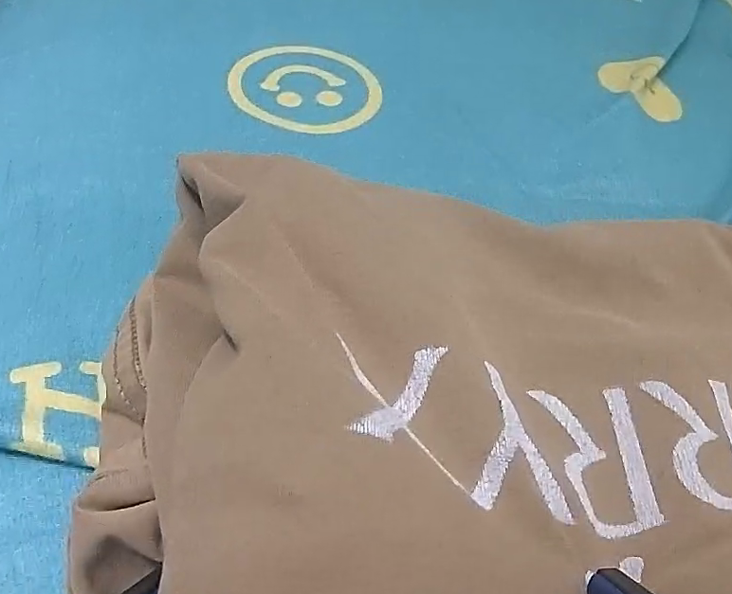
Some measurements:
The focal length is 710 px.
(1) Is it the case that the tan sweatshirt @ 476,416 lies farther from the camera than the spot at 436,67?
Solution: no
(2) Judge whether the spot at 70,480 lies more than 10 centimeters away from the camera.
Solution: yes
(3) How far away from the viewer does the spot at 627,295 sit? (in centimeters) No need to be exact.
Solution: 21 centimeters
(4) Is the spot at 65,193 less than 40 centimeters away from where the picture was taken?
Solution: yes
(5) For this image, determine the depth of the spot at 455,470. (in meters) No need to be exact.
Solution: 0.15 meters
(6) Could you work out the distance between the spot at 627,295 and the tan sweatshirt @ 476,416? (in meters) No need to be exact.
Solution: 0.08 meters
